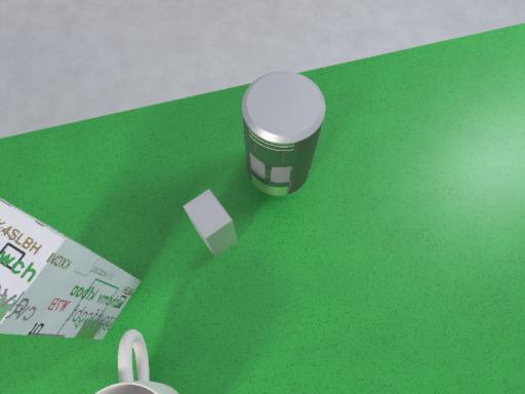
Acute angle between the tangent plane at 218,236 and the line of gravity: 0°
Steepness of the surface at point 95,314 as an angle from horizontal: 90°
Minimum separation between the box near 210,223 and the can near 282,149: 1.9 inches
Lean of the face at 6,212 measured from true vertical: 89°
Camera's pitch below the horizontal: 70°
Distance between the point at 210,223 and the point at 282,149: 3.3 inches
